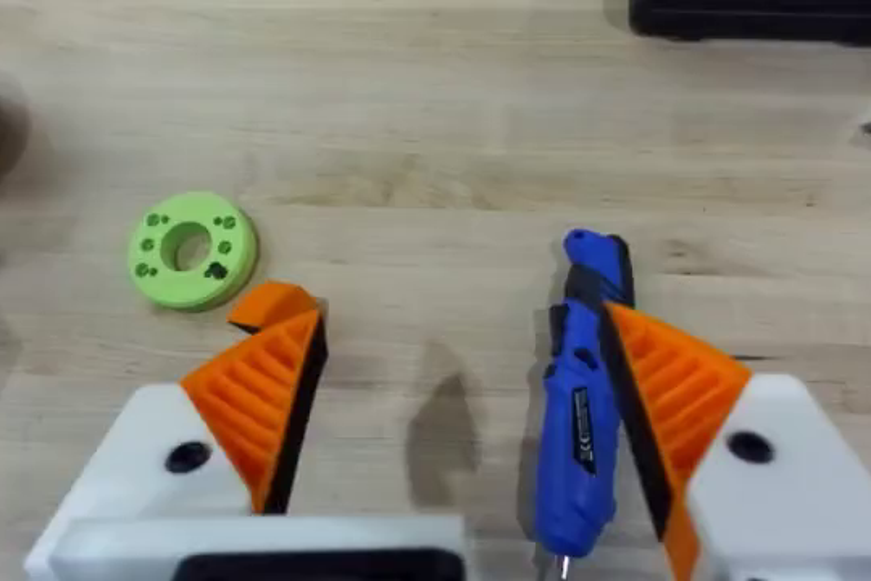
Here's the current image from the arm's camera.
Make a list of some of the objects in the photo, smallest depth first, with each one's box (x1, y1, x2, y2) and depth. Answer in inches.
blue electric screwdriver: [534, 229, 634, 579], 13.4 in
green plastic ring: [127, 192, 258, 311], 16.5 in

